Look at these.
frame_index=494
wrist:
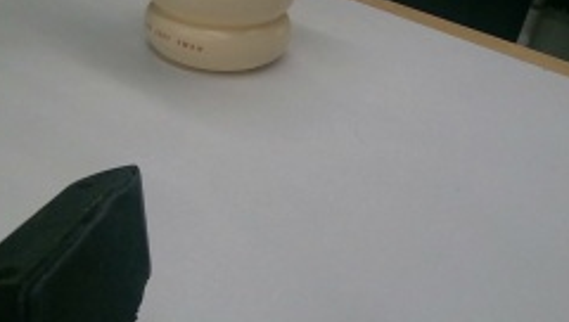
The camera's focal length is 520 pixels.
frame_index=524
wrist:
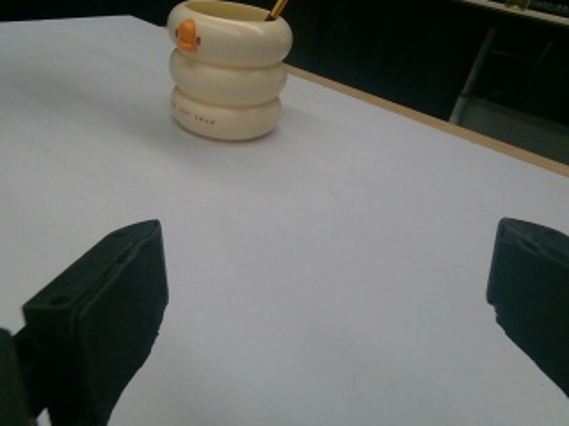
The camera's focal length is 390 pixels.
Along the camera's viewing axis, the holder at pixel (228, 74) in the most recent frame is 30.6 centimeters out.
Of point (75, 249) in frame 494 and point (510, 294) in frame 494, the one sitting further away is point (510, 294) in frame 494.
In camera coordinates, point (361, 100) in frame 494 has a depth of 34.3 centimeters.
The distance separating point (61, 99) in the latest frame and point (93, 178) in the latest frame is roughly 14.5 centimeters.
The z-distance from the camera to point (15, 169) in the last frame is 26.9 centimeters.
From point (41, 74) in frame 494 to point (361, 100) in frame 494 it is 20.2 centimeters.
